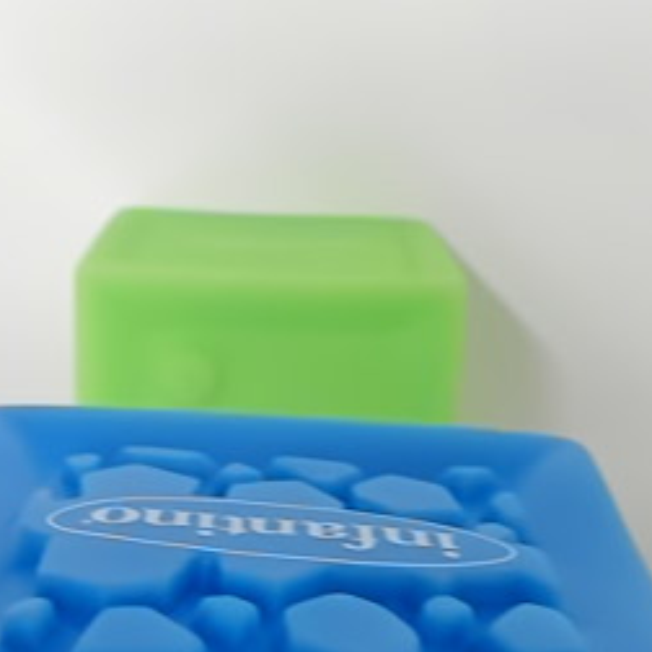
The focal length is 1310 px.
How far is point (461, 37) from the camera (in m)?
0.217
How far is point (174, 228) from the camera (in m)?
0.203
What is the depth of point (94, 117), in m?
0.220
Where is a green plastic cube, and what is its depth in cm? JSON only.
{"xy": [304, 314], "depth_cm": 17.6}
